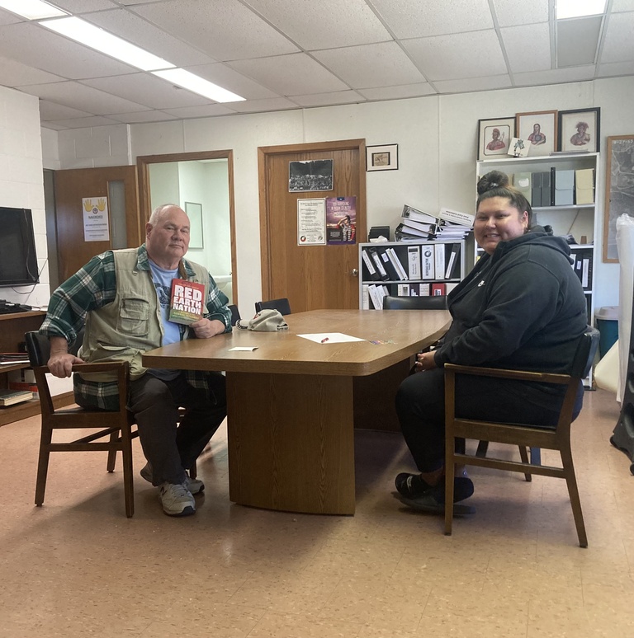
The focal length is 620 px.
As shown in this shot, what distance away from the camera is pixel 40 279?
493cm

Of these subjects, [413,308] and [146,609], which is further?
[413,308]

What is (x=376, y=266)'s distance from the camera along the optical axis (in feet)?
17.4

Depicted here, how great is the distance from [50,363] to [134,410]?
366mm

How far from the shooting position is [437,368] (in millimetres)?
2363

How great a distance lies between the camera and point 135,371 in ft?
8.17

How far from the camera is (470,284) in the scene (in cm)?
247

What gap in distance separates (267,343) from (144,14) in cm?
212

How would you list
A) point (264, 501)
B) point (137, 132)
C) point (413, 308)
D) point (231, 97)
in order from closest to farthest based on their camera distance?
1. point (264, 501)
2. point (413, 308)
3. point (231, 97)
4. point (137, 132)

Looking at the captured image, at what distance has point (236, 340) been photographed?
259 cm

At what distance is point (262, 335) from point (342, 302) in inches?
118

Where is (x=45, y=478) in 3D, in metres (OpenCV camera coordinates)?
(-1.13, 0.67, 2.58)

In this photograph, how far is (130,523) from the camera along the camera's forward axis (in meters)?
2.38

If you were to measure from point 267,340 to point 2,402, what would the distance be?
7.89 feet

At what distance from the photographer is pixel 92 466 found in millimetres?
3080

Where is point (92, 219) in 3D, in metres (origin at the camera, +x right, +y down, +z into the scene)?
(-2.25, -1.00, 6.19)

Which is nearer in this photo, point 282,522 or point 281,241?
point 282,522

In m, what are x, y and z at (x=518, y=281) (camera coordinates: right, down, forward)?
(0.67, -0.13, 2.06)

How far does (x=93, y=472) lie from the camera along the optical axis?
2994 mm

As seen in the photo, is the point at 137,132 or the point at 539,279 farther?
the point at 137,132

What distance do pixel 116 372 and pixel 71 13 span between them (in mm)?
2137

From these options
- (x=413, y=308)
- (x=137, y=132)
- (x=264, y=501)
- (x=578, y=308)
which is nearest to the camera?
(x=578, y=308)

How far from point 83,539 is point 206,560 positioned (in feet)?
1.70
